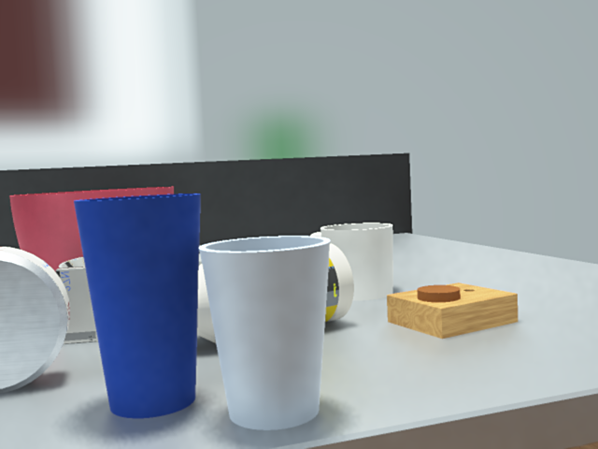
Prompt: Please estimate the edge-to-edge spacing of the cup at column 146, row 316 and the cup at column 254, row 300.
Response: ~0.8cm

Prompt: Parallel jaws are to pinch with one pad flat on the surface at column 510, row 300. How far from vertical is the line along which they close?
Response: ~89 deg

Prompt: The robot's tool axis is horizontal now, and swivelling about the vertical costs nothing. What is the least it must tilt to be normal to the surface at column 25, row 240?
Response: ~9 deg

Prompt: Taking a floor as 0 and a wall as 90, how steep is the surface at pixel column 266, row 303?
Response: ~84 deg

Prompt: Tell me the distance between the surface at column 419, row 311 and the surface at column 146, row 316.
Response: ~22.0cm

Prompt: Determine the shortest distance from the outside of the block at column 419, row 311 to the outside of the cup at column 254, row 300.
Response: ~13.7cm

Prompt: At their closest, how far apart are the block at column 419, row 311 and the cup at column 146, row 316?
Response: ~17.9cm

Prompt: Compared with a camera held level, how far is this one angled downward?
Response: ~5 deg

